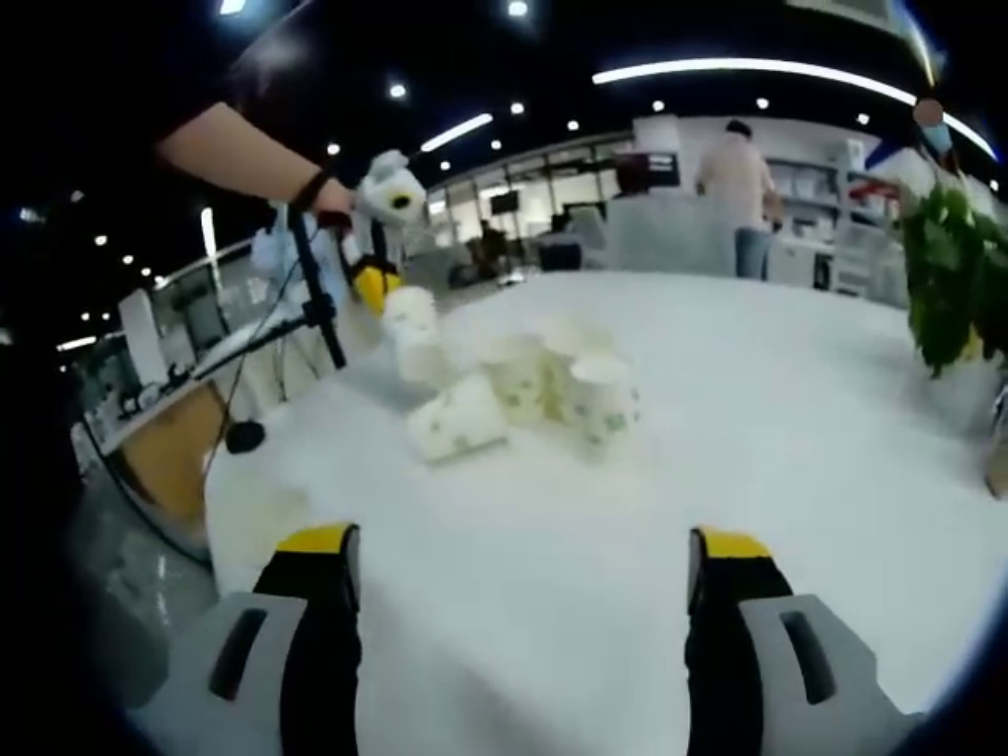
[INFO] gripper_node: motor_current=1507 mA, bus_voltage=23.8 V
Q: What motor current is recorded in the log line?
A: The recorded motor current is 1507 mA.
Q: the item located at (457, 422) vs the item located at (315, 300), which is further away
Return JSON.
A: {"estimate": "item located at (315, 300)"}
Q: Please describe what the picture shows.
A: The picture shows a wide-angle view from between two gripper jaws toward a white table bearing a group of pale patterned cups, with a leafy plant to the right, an outstretched arm holding a device to the left, and a person standing in the background of an office-like room.
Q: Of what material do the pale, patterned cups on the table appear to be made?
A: The cups appear to be made of paper.
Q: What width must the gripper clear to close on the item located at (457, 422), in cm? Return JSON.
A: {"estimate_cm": 8.7}
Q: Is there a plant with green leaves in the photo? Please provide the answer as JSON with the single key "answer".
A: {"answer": "yes"}
